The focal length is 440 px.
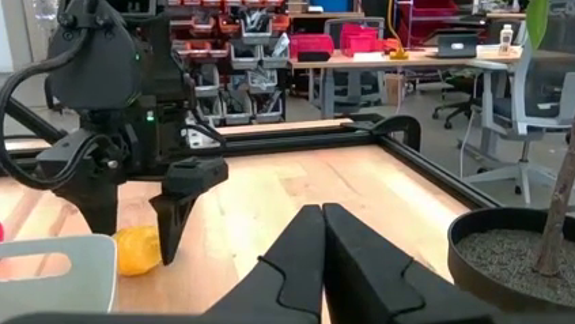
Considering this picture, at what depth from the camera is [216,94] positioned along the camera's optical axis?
7.523 feet

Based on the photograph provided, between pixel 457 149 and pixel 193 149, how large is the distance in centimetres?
280.2

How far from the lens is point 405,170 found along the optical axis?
2.236 feet

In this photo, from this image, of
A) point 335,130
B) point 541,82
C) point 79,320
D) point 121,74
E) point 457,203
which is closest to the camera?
point 79,320

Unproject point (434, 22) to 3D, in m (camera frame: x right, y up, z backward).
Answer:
(1.355, 1.290, -4.041)

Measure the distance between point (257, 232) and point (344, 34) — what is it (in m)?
2.367

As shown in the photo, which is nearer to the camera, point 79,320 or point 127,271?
point 79,320

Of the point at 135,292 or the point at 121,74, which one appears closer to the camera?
the point at 121,74

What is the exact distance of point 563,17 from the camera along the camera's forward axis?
2612 millimetres

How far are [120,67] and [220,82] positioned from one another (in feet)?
6.818

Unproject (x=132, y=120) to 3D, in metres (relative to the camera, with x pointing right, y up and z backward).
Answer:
(-0.132, 0.035, -0.369)

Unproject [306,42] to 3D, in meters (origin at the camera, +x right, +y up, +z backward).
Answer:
(0.107, 0.678, -2.483)

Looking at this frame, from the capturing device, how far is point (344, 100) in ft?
10.235

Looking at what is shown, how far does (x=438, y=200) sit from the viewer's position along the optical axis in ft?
1.909

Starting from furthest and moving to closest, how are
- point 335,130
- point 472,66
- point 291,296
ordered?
point 472,66, point 335,130, point 291,296

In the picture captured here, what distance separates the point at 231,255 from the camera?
0.460m

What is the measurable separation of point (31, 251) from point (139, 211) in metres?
0.226

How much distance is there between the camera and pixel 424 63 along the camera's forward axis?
8.150ft

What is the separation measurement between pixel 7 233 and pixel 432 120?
373.4 centimetres

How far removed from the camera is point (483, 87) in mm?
2708

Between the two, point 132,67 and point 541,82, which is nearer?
point 132,67

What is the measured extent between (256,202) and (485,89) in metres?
2.242

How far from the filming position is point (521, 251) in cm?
30.9
